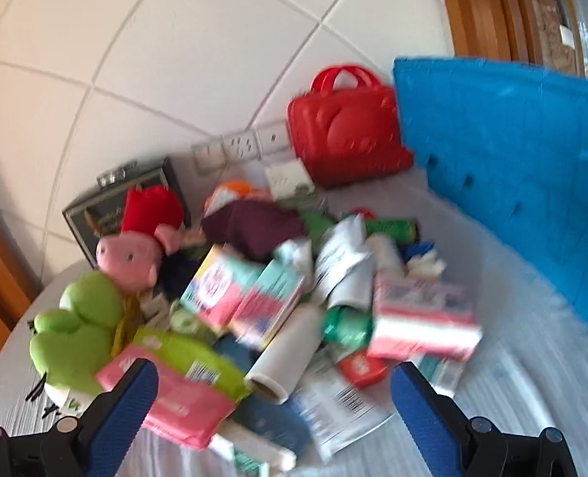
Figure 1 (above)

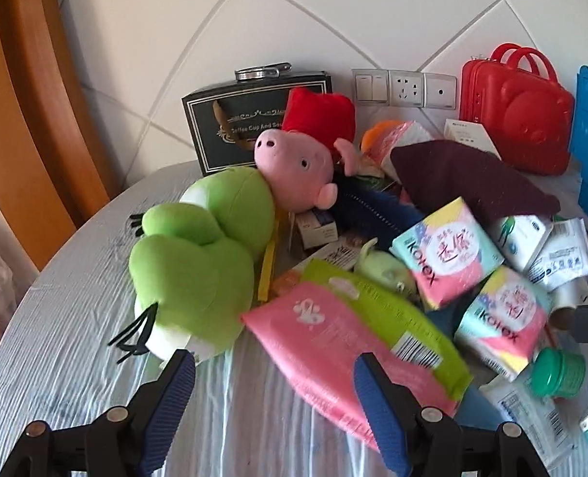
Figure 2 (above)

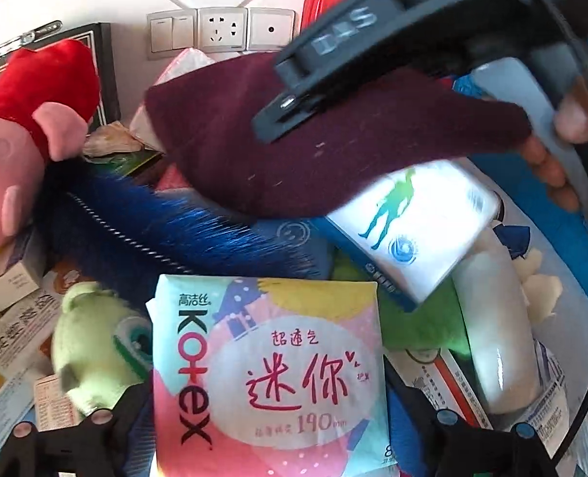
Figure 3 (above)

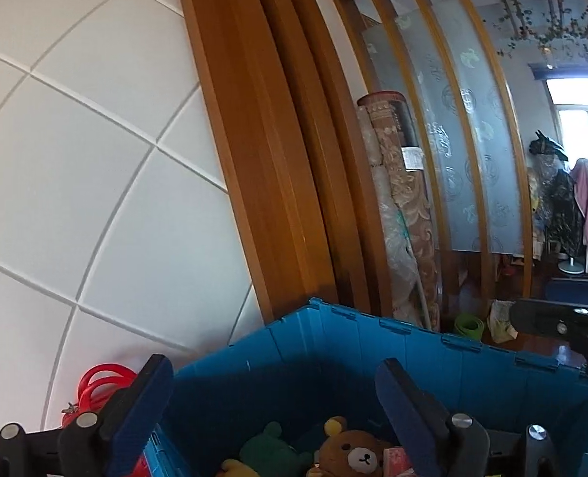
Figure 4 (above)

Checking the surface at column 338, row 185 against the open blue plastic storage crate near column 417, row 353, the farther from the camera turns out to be the surface at column 338, row 185.
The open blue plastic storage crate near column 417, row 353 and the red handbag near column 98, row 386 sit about 61 centimeters from each other.
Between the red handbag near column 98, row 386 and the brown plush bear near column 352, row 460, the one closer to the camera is the brown plush bear.
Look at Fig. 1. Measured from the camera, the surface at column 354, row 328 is 28 centimeters away.
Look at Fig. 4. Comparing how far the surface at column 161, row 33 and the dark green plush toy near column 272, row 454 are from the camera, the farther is the surface at column 161, row 33.
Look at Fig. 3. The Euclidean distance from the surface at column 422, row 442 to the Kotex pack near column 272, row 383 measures 5 centimeters.
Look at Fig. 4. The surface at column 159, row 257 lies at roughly 63 centimeters from the camera.
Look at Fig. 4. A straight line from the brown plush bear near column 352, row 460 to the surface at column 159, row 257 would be 57 centimeters long.
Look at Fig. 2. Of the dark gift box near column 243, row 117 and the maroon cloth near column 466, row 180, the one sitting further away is the dark gift box.
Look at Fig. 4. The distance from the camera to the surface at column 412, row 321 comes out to 108 centimeters.
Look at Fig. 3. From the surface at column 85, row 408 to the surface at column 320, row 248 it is 14 centimeters.
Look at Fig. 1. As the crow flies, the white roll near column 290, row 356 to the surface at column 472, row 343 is 19 centimeters.
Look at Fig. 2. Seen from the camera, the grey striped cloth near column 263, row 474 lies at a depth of 17 centimeters.
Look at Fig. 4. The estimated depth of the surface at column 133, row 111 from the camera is 59 centimeters.
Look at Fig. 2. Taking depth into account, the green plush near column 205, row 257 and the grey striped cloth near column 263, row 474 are 18 centimeters apart.
